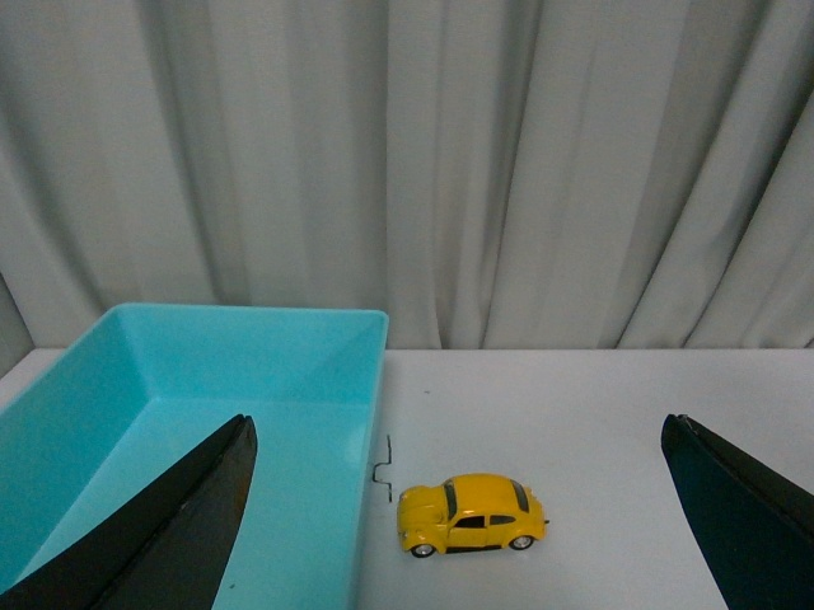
In the real world, the longest dimension of the glossy yellow beetle toy car @ (473, 511) is about 0.103 meters.
The physical width of the glossy yellow beetle toy car @ (473, 511) comes out to 0.050 meters.
The nearer to the camera, of the glossy yellow beetle toy car @ (473, 511) and the turquoise rectangular plastic bin @ (159, 374), is the glossy yellow beetle toy car.
